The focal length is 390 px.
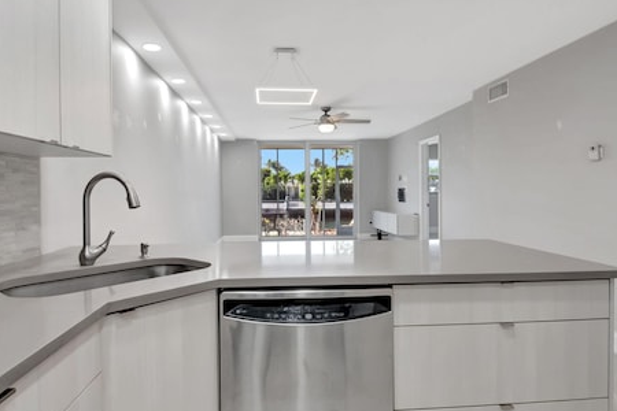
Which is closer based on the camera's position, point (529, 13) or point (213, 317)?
point (213, 317)

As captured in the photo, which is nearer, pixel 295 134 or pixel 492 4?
pixel 492 4

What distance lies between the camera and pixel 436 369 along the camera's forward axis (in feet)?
4.89

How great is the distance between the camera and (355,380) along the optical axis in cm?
145

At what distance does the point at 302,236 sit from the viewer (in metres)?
10.6

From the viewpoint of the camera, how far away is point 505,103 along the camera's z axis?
4611 millimetres

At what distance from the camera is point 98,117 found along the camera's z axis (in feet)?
5.96

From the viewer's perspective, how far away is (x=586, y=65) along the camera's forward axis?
3.41 meters

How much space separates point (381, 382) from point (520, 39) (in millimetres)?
3327

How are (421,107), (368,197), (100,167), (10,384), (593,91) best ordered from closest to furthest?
(10,384), (100,167), (593,91), (421,107), (368,197)

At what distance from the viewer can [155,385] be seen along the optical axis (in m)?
1.30

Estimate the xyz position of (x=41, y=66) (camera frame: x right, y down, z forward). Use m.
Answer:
(-0.96, -0.50, 1.34)

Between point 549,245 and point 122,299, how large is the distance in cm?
410

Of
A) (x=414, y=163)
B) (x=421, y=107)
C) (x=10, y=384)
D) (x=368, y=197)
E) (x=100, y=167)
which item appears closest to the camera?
(x=10, y=384)

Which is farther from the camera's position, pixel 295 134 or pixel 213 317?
pixel 295 134

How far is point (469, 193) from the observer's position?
19.8ft

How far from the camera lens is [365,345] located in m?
1.45

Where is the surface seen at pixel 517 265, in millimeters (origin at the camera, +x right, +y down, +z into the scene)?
(856, 240, 1614)

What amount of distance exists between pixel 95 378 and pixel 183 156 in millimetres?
4261

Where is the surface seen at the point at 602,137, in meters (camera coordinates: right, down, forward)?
(2.49, -0.58, 3.30)

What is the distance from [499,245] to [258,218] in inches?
327

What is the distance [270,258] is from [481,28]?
2.71 metres

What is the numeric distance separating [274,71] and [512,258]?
129 inches
